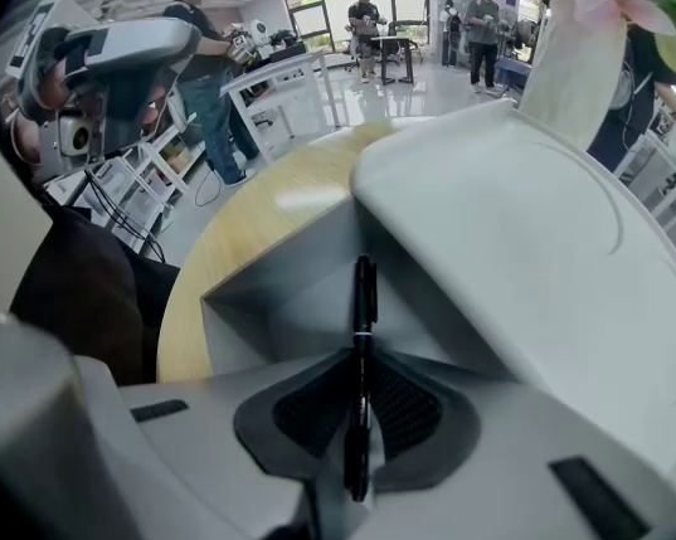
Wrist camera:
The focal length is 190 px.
Question: Could you check which is nearer to the camera, the surface at (392, 310) or the surface at (363, 88)?
Answer: The surface at (392, 310)

Question: What's the range from the camera to the black pen at (361, 305), in cm?
Answer: 12.2 cm

Question: For my depth test, please say which of the surface at (283, 90) and the surface at (413, 96) is the farther object.
Answer: The surface at (413, 96)

Question: Which one is more in the foreground, the surface at (453, 96) or the surface at (283, 301)?
Answer: The surface at (283, 301)

Question: Work out how far the open box at (261, 305) is from the camera's viewpoint. Give it in cm.
Answer: 13.0 cm

Question: Checking: how far is the black pen at (361, 305) from the open box at (261, 305), in cm?
Answer: 7.0 cm

